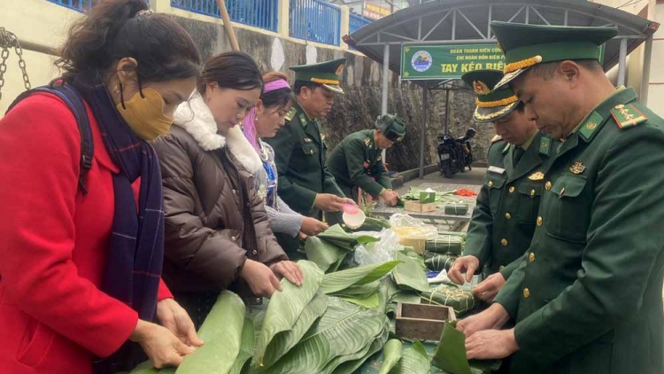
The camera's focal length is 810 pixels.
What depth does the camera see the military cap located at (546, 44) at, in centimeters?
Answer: Looks like 224.6 cm.
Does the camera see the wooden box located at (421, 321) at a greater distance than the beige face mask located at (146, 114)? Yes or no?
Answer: yes
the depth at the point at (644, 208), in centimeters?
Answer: About 201.5 cm from the camera.
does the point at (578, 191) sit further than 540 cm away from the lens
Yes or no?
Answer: no
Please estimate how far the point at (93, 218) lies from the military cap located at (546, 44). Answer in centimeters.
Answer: Roughly 128.7 cm.
